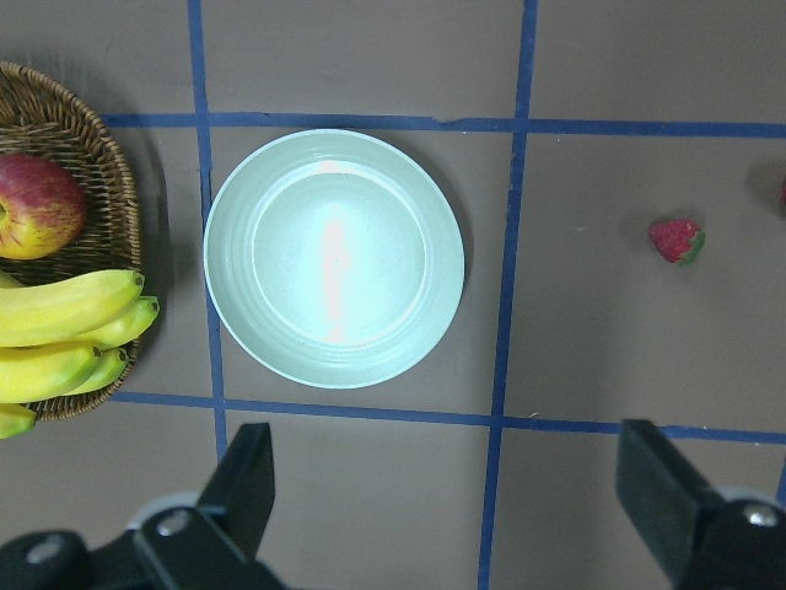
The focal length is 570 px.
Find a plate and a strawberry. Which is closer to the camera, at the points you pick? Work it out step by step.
Plate: pixel (334, 251), depth ≈ 44.5 cm
Strawberry: pixel (678, 239), depth ≈ 40.0 cm
Depths: 40.0 < 44.5
Answer: strawberry
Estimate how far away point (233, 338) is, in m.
0.479
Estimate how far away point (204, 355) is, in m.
0.486
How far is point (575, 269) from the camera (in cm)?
43.9
